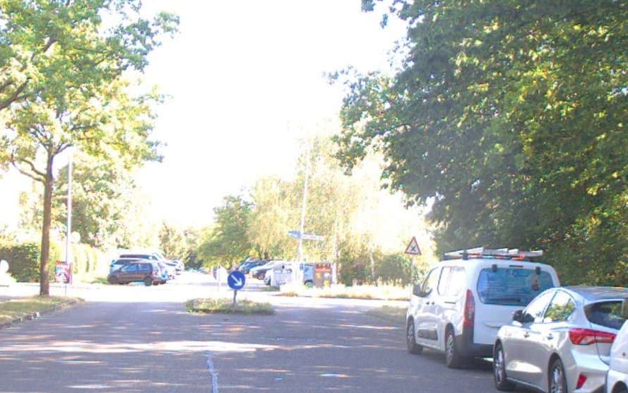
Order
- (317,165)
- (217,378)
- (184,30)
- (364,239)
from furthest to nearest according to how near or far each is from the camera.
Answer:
1. (317,165)
2. (364,239)
3. (184,30)
4. (217,378)

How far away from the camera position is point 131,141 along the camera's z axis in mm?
40302

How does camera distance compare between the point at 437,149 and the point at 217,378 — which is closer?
the point at 217,378

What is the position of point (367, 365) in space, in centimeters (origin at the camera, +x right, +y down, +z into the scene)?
(87, 262, 1840)

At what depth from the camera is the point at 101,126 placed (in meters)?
40.1

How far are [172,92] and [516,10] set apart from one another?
2825 centimetres

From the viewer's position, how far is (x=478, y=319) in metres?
18.2

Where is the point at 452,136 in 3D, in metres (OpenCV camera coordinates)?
(3.48, -1.43, 29.02)

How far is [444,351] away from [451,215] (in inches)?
446

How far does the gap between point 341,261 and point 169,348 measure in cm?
5302

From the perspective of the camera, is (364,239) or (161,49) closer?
(161,49)

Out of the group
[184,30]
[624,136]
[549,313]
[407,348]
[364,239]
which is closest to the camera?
[549,313]

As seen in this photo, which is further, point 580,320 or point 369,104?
point 369,104

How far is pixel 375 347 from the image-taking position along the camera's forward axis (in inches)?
904

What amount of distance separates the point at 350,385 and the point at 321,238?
50684 mm

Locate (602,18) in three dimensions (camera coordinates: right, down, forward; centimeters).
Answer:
(412, -241, 1656)

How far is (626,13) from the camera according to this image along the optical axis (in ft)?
54.3

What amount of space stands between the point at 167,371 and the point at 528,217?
39.6 ft

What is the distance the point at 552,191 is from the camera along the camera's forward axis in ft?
78.0

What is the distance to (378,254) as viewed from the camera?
70.5 meters

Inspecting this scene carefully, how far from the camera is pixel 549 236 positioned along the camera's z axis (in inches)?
974

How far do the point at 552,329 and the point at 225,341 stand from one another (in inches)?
414

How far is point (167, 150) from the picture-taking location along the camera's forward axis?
43200 millimetres
